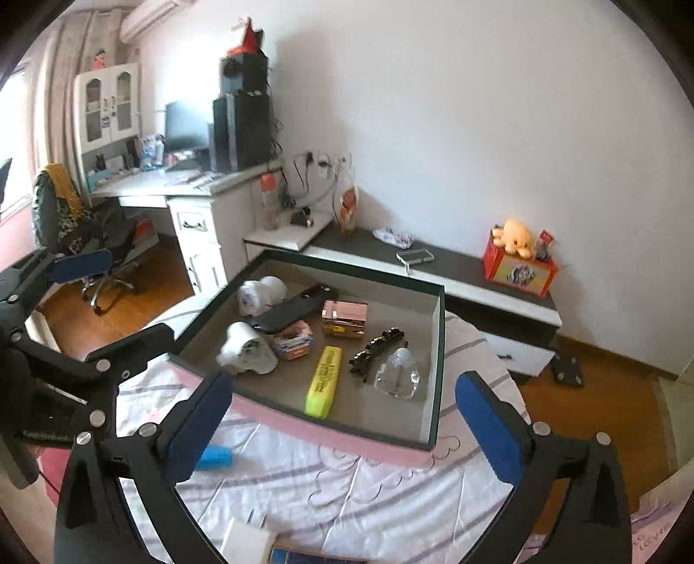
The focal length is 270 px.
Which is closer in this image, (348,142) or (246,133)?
(246,133)

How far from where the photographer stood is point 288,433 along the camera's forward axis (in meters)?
0.238

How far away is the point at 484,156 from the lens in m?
0.928

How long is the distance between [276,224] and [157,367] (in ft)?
3.350

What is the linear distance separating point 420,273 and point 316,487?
95.3cm

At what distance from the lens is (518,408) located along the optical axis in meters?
0.259

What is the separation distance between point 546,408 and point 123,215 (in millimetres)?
2946

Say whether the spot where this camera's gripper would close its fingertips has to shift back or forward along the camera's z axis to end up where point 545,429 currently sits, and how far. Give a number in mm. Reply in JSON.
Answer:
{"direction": "back", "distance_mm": 69}

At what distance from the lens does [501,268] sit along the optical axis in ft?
3.248

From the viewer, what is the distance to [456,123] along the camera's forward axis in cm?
89.0

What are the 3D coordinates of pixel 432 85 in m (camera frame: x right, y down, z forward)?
(0.382, -0.897, 0.821)

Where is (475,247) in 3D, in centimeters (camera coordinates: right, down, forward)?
(65.5, -24.6, 118.7)

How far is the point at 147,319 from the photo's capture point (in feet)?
4.189

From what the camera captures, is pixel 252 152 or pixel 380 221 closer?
pixel 252 152

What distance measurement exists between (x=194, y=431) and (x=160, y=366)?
0.284 metres

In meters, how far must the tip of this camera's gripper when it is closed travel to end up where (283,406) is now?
0.108

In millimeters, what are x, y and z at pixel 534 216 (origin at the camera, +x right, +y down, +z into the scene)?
(903, -380, 978)

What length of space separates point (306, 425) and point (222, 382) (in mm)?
139

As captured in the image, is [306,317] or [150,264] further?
[150,264]

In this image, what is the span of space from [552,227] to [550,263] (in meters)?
0.207

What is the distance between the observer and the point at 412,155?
1.046 meters

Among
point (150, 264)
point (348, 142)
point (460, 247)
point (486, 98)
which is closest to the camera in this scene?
point (486, 98)

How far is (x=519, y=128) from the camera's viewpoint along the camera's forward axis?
0.785m

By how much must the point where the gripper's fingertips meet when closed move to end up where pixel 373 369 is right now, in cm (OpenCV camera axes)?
(3.6, 4.8, 17.6)

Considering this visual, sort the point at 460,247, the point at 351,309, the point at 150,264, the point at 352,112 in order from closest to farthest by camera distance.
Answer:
1. the point at 351,309
2. the point at 352,112
3. the point at 460,247
4. the point at 150,264

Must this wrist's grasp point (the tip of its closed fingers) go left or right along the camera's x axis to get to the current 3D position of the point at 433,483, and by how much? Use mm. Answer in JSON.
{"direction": "right", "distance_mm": 86}

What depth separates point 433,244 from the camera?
125.6cm
